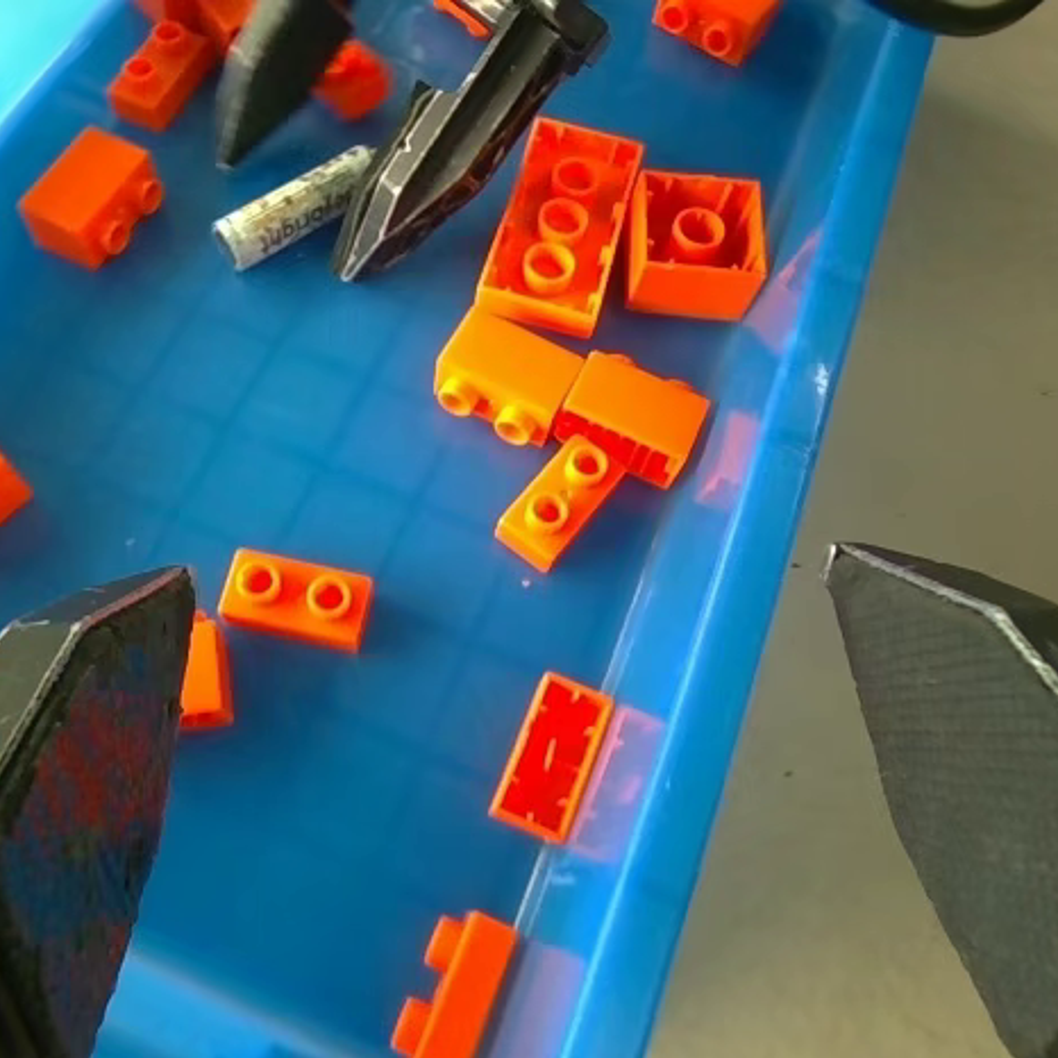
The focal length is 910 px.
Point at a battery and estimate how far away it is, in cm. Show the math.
Location: (294, 205)
Edges: (225, 248), (365, 172)
Size in pixels = √((365 - 225)² + (248 - 172)²) = 159 px
True size ≈ 4.2 cm
Distance = focal length · true size / size in pixels = 910 · 4.2 / 159 = 24.0 cm
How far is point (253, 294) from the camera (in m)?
0.230
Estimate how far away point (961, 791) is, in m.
0.077
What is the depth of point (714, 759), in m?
0.137
